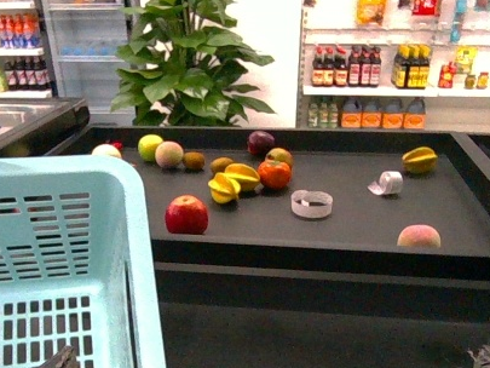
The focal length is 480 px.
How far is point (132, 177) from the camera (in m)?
0.420
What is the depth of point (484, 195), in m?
1.178
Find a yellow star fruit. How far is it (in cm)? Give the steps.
Position in the image: (226, 188)
Endpoints: (213, 200), (234, 179)
Size in pixels = √((234 - 213)² + (200 - 179)²) = 30 px
True size ≈ 7.3 cm
Distance from the camera = focal length × true size / size in pixels = 480 × 7.3 / 30 = 116.8 cm
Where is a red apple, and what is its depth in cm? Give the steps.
Position in the image: (185, 213)
Endpoints: (165, 214), (208, 214)
Size in pixels = 208 - 165 = 43 px
True size ≈ 9.5 cm
Distance from the camera = focal length × true size / size in pixels = 480 × 9.5 / 43 = 106.0 cm
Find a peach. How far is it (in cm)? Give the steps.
Position in the image: (419, 236)
Endpoints: (398, 236), (439, 236)
Size in pixels = 439 - 398 = 41 px
True size ≈ 7.8 cm
Distance from the camera = focal length × true size / size in pixels = 480 × 7.8 / 41 = 91.3 cm
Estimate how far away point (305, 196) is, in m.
1.189
